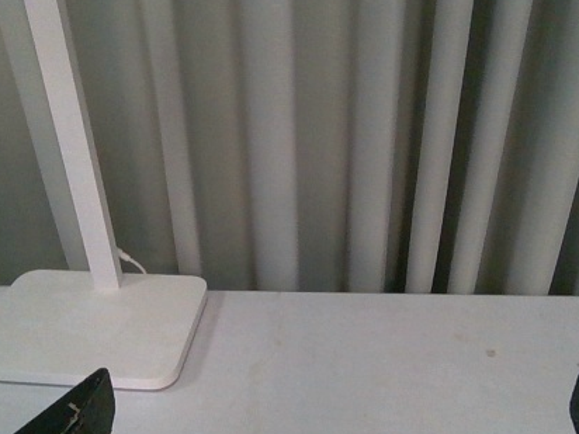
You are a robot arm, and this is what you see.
the depth at the pleated curtain @ column 398, row 83 (inches)? Answer: 21.1
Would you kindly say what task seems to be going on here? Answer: No clear task can be seen, as the gripper does not appear to be holding or handling anything.
what depth is the spot at column 75, row 141 at
Measure in inches. Answer: 19.4
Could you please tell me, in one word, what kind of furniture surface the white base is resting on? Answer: Table
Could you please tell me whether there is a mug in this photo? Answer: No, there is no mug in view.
